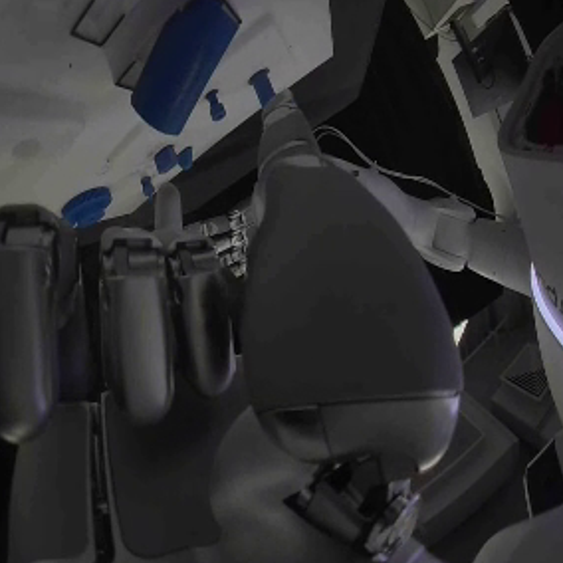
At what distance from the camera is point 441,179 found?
1.111m

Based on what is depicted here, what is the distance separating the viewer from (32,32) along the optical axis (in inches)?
2.22

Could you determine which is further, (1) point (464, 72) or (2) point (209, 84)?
(1) point (464, 72)

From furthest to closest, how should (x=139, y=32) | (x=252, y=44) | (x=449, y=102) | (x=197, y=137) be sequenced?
(x=449, y=102) > (x=197, y=137) > (x=252, y=44) > (x=139, y=32)

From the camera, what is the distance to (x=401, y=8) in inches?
36.71

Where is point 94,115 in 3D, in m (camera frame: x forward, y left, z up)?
(0.133, 0.126, 0.085)

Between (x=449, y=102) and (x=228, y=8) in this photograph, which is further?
(x=449, y=102)

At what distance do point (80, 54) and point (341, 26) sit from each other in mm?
251

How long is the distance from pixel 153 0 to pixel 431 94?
4.475 ft

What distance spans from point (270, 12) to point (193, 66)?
3.62 inches

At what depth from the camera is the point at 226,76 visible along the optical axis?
18.3 cm

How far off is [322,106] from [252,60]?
35.8cm

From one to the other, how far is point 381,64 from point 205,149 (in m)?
1.137

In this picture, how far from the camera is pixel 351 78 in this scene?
426 millimetres

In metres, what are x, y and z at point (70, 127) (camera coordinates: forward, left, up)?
(0.112, 0.125, 0.068)

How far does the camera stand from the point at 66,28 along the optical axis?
6.8 cm

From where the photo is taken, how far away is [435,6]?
2.923 ft

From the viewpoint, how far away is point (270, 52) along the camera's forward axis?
7.28 inches

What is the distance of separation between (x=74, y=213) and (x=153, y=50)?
208 mm

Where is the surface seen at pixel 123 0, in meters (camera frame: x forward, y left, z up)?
(0.068, 0.062, 0.089)

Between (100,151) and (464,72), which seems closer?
(100,151)

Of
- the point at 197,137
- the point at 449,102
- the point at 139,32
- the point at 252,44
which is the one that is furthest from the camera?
the point at 449,102

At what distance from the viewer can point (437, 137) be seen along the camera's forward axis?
1083mm
